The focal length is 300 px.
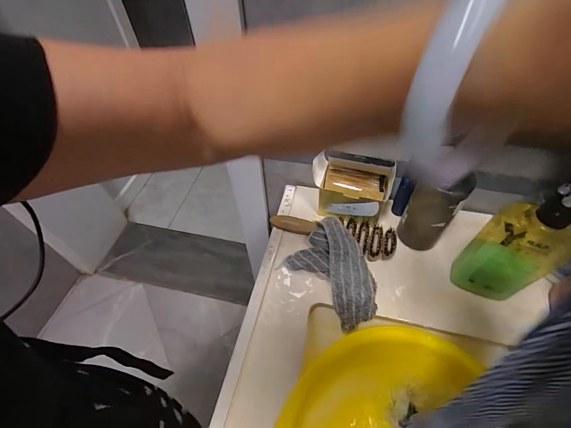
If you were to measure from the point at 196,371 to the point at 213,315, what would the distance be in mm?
207

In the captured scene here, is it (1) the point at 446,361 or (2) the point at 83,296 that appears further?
(2) the point at 83,296

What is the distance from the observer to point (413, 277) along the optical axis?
19.82 inches

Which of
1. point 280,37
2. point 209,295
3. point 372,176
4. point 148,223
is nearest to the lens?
point 280,37

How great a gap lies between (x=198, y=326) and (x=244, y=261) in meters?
0.32

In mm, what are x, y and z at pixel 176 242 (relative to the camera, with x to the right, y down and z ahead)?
(-503, 130, 1407)

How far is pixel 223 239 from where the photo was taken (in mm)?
1455

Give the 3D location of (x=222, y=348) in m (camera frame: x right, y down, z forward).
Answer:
(-0.247, 0.529, 1.211)

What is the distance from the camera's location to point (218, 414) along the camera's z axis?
37.9 centimetres

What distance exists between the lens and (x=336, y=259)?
46.7cm

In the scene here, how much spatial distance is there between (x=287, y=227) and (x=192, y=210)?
1032 millimetres

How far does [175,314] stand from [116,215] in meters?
0.52

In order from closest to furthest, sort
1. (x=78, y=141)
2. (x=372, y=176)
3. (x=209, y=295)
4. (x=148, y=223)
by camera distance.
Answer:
(x=78, y=141)
(x=372, y=176)
(x=209, y=295)
(x=148, y=223)

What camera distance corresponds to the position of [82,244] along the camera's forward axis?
127.3cm

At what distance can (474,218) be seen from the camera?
535 mm

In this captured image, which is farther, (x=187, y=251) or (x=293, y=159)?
(x=187, y=251)

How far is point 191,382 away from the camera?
1155 millimetres

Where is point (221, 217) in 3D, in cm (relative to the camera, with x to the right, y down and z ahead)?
(-30.4, 1.7, 144.8)

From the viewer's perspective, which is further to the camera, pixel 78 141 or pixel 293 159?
pixel 293 159

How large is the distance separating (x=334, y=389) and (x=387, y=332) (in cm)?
11.2

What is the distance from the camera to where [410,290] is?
0.50m

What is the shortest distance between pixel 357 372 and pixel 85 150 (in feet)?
1.44

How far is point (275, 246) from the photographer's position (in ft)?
1.71
